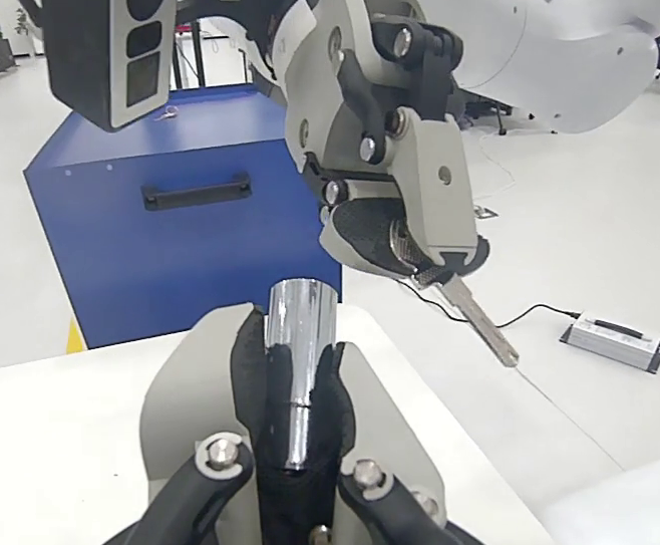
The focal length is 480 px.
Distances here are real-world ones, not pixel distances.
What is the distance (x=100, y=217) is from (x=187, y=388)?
59.9 cm

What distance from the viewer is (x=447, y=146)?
16.9 centimetres

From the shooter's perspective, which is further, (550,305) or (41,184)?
(550,305)

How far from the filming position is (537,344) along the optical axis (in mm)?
1647

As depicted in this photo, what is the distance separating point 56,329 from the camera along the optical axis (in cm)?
172.4

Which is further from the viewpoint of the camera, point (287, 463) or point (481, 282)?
point (481, 282)

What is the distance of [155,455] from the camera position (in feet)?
0.28

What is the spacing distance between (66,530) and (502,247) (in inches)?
88.13

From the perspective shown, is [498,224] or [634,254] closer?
[634,254]

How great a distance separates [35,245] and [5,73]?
5.66 metres

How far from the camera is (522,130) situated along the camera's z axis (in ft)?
13.81

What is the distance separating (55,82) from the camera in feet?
0.58

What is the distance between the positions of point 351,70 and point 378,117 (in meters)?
0.02

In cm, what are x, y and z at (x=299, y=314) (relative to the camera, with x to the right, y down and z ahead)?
(-0.8, 1.1, 12.2)

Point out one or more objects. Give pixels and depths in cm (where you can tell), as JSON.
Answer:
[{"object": "key", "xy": [485, 328]}, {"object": "lock", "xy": [302, 328], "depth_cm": 12.0}]

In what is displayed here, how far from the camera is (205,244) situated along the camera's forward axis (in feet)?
2.20

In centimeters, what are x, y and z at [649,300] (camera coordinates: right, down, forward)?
(122.7, 10.7, 189.5)

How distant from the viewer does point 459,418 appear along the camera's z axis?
1.34 meters
